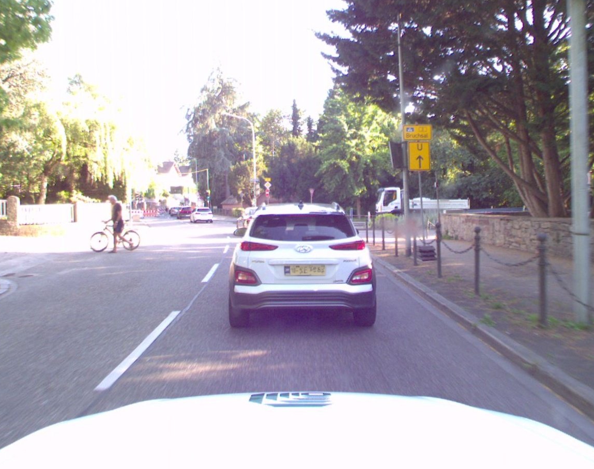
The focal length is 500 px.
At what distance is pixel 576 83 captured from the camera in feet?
18.2

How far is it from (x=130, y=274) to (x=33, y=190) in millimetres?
20372

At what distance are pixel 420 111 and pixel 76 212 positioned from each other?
16.2 m

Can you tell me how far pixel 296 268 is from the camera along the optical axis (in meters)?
5.64

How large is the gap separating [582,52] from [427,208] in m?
30.2

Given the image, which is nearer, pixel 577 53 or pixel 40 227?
pixel 577 53

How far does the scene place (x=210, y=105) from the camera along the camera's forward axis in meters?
77.0

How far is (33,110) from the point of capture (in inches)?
891

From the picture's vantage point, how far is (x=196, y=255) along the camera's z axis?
14.9 metres

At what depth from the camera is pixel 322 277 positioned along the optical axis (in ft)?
18.6

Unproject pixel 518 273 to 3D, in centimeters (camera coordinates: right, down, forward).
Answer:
(409, 70, 950)

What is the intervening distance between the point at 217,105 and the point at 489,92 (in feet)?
216

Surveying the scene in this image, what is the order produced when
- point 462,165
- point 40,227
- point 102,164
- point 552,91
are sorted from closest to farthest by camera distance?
1. point 552,91
2. point 40,227
3. point 102,164
4. point 462,165

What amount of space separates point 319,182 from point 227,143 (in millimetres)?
31506

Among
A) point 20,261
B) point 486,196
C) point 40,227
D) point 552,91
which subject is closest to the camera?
point 552,91

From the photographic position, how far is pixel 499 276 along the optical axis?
30.7 feet

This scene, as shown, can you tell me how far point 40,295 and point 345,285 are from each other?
6304 millimetres

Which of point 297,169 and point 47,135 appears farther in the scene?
point 297,169

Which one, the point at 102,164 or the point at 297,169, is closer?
the point at 102,164

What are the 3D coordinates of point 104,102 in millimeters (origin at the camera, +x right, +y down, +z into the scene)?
(-16670, -11323, 42167)

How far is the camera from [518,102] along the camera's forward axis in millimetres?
14181

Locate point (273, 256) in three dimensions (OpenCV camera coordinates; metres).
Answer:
(-0.27, 0.23, 5.62)

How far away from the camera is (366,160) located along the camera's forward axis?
1875 inches
